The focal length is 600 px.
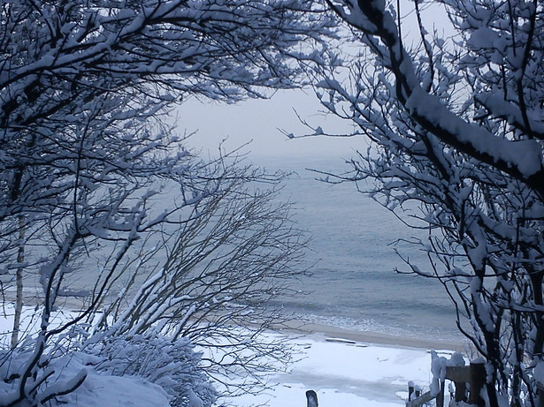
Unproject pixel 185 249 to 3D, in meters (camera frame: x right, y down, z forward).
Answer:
(-1.96, 1.05, 13.81)

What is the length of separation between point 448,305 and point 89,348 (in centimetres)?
2994

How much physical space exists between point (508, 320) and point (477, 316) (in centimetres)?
101

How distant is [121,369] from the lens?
28.7 ft

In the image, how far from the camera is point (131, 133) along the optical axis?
25.6 feet

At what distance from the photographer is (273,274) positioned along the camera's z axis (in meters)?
15.4

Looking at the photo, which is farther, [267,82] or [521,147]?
[267,82]

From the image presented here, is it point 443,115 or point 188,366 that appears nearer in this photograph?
point 443,115

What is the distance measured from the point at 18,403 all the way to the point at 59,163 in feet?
7.23

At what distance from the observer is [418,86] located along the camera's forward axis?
2.50m

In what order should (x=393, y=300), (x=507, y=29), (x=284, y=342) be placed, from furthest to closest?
(x=393, y=300)
(x=284, y=342)
(x=507, y=29)

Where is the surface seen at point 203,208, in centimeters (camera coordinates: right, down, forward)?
(-155, 12, 1374)

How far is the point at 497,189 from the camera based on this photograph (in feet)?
15.1

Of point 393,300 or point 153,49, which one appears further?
point 393,300

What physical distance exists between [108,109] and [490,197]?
4.24 metres

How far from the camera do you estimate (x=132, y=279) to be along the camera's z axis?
13562mm

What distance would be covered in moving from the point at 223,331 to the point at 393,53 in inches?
515

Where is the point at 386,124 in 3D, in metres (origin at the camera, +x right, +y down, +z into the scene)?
(1.00, -0.70, 5.21)

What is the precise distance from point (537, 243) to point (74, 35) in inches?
154

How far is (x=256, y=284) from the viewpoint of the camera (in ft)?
50.4

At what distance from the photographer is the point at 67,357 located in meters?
7.01

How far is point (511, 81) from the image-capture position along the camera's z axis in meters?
4.01

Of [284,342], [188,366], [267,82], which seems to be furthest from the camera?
[284,342]
